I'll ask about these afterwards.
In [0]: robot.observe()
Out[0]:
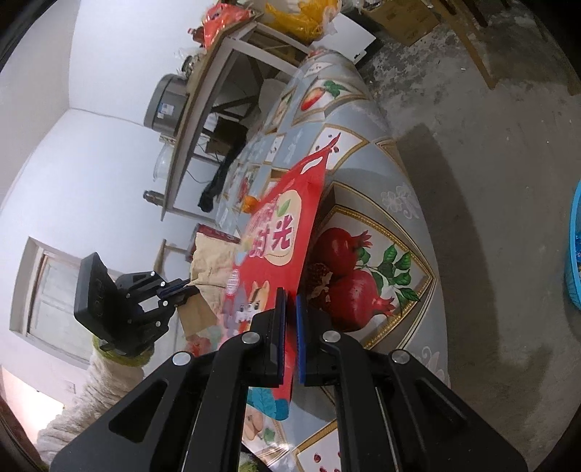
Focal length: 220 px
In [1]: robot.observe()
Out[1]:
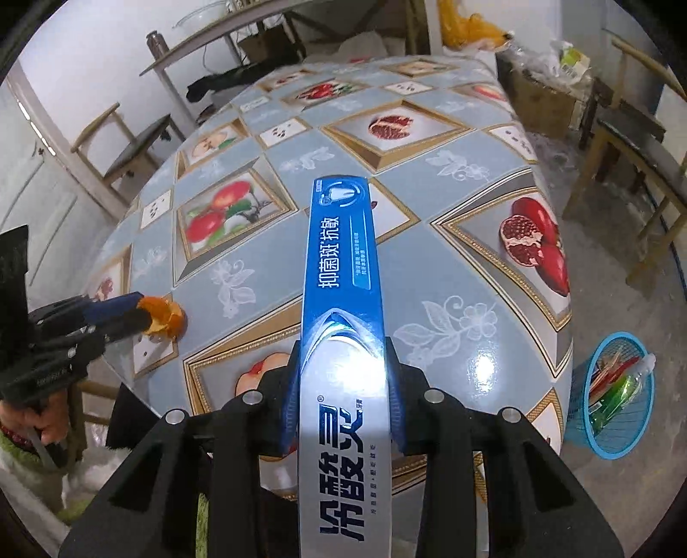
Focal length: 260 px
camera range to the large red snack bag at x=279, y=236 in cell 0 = 15.1 centimeters
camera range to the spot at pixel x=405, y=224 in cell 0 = 16.5 centimeters
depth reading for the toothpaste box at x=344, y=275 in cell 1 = 11.8 centimeters
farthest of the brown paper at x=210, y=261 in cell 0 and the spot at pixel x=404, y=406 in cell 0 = the brown paper at x=210, y=261 in cell 0
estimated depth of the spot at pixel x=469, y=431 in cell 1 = 6.0 centimeters
